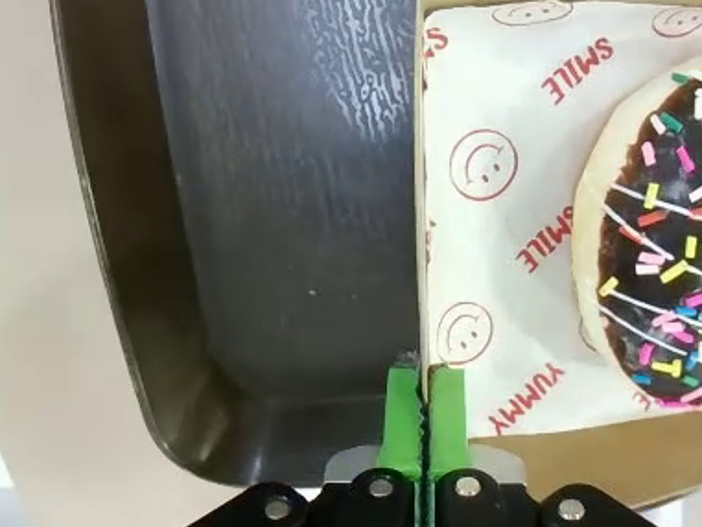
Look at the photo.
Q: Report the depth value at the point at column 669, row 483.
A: Roughly 0.173 meters.
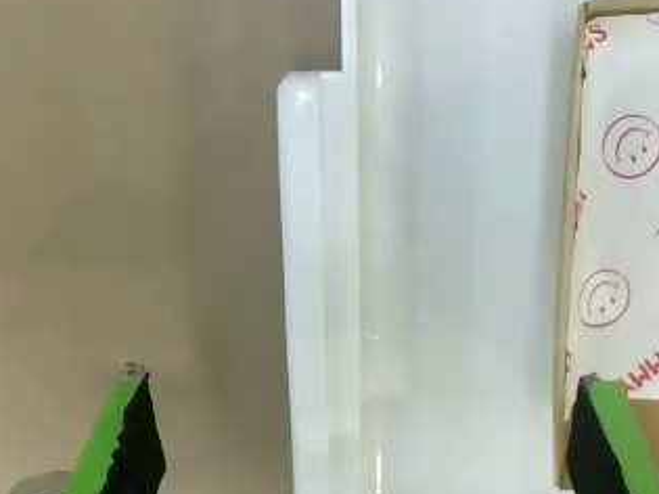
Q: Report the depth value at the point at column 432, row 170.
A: Roughly 0.198 meters.
